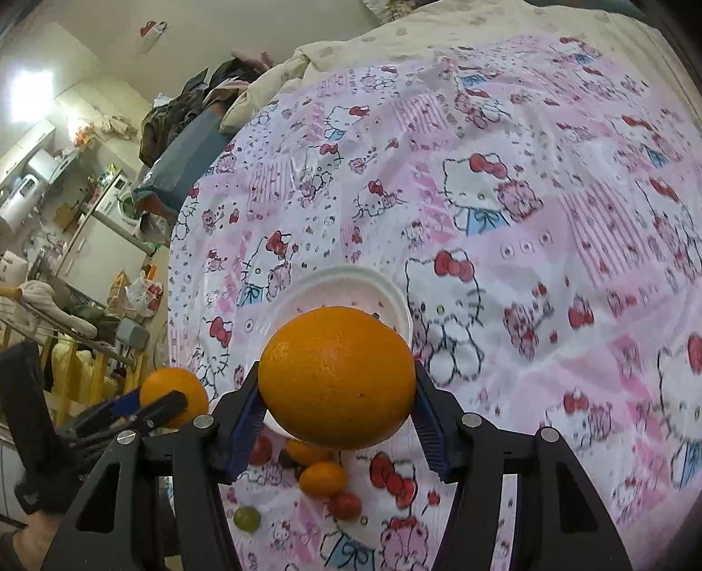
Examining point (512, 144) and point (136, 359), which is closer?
point (512, 144)

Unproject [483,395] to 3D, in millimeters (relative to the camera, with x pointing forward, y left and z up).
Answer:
(200, -110, -89)

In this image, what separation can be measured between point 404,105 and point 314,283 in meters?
0.35

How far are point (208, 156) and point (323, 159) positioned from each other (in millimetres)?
375

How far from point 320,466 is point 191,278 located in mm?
429

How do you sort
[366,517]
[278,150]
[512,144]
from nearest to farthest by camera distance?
1. [366,517]
2. [512,144]
3. [278,150]

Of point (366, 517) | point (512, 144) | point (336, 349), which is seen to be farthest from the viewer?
point (512, 144)

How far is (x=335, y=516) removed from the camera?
0.616 feet

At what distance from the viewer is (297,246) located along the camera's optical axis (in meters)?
0.39

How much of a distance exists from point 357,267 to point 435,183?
155 millimetres

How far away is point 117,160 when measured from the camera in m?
1.88

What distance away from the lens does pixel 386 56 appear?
0.60 m

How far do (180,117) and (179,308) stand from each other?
2.164ft

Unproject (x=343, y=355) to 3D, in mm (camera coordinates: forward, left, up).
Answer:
(84, 2, -21)

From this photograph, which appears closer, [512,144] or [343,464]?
[343,464]

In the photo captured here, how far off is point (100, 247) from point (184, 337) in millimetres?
2304

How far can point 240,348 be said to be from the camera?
1.127 feet

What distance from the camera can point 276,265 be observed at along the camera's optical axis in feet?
1.31

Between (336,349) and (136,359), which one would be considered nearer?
(336,349)

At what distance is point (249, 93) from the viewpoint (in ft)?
2.33

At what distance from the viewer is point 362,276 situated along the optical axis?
0.32 meters

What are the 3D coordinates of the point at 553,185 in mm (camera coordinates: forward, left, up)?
(232, -219, 109)

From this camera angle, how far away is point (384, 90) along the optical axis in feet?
1.70
